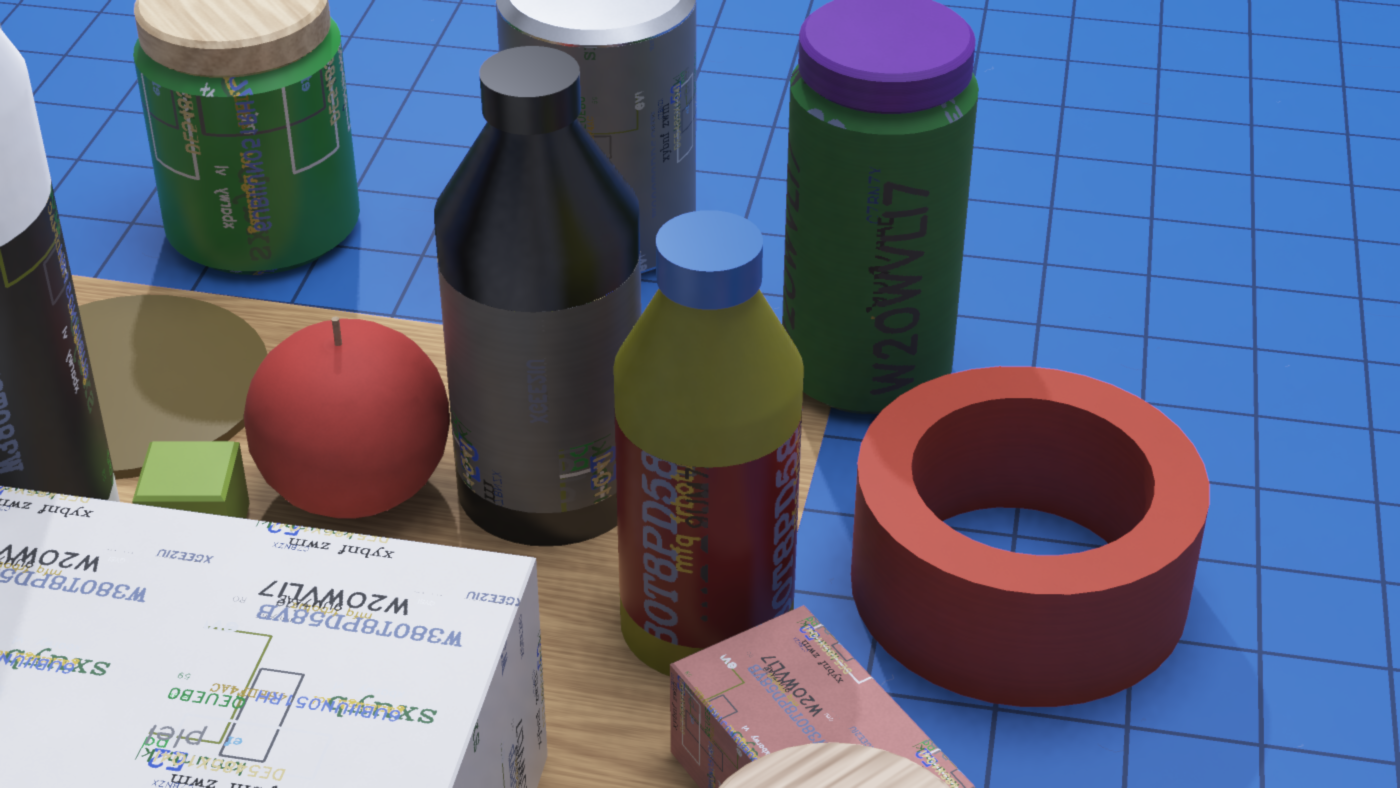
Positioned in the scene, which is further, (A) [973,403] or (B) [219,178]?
(B) [219,178]

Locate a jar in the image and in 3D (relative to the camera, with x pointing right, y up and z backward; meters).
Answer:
(877, 197), at (0.058, 0.065, -0.726)

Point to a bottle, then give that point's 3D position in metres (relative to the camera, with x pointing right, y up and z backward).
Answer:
[706,447], at (0.002, -0.015, -0.627)

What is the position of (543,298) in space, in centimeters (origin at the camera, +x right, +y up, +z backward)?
(-4.8, 2.9, -67.2)

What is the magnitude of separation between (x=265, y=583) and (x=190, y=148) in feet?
0.878

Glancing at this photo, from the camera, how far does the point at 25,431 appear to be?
2.115 feet

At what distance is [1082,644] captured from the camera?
66.4cm

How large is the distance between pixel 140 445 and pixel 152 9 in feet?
0.539

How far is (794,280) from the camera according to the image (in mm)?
768

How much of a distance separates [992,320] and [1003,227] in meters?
0.063

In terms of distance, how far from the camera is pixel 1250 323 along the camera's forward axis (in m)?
0.835

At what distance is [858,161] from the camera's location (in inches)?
28.30

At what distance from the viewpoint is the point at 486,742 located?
0.578 meters

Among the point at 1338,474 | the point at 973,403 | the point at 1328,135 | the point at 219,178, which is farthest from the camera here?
the point at 1328,135

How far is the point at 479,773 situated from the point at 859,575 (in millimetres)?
173

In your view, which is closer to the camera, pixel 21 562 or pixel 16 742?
pixel 16 742

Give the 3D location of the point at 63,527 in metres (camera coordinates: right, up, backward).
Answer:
(-0.179, -0.038, -0.620)

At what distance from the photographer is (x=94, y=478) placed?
0.680 meters

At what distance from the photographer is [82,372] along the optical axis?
663 mm
